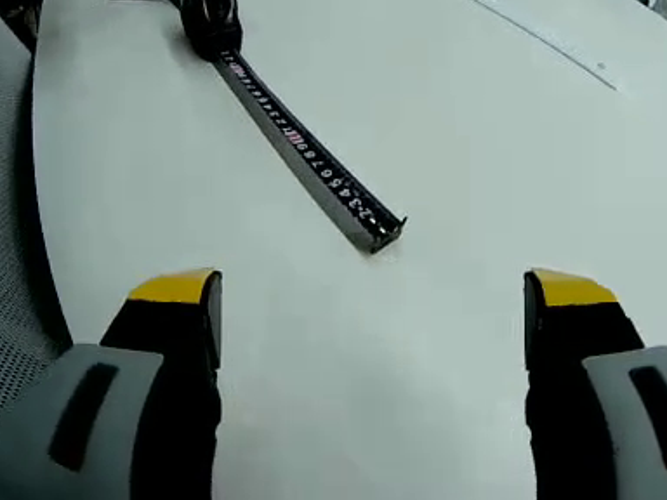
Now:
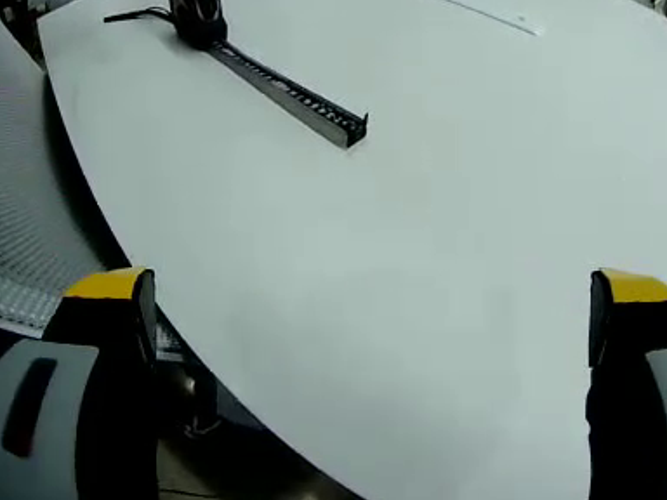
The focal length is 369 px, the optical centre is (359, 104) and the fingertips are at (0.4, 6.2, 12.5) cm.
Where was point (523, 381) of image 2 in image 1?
out of view
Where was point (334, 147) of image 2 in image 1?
[353, 249]
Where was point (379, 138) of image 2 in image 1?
[415, 239]
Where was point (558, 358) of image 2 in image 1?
out of view
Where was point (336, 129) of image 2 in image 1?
[358, 226]
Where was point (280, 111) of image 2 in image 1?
[290, 177]
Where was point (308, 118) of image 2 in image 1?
[324, 199]
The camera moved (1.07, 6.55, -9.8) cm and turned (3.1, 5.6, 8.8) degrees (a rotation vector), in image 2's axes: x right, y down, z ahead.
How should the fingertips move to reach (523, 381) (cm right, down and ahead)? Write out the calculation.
Match in image 1: out of view, so can't triangulate
Depth ≈ 15.8 cm
Right of the camera ≈ 9.8 cm
Down from the camera ≈ 16.6 cm
Offset = (right, down, depth) - fingertips = (9.8, 16.6, 15.8) - (0.4, 6.2, 12.5) = (9.4, 10.4, 3.3) cm
Is that point where the fingertips would close? no
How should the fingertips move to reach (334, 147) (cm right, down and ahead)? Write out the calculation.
Match in image 1: (353, 249)
Lens distortion: small
Without the rotation = (353, 249) rotated by (-3.1, -5.6, -8.8) degrees = (341, 275)
Parallax in y = 275 - 147 = 128 px
Pixels from centre = 275 - 104 = 171 px
Depth = (focal length * move down - pixels from centre * move ahead) / parallax = (369 * 6.55 - 171 * (-9.8)) / 128 = (2416.95 - (-1675.8)) / 128 = 4092.75 / 128 = 32.0 cm
Right of the camera = (x - centre x) * depth / focal length = (334 - 359) * 32.0 / 369 = -2.2 cm
Down from the camera = (y - centre y) * depth / focal length = (147 - 104) * 32.0 / 369 = 3.7 cm
Offset = (right, down, depth) - fingertips = (-2.2, 3.7, 32.0) - (0.4, 6.2, 12.5) = (-2.6, -2.5, 19.5) cm
Is that point where the fingertips would close? no
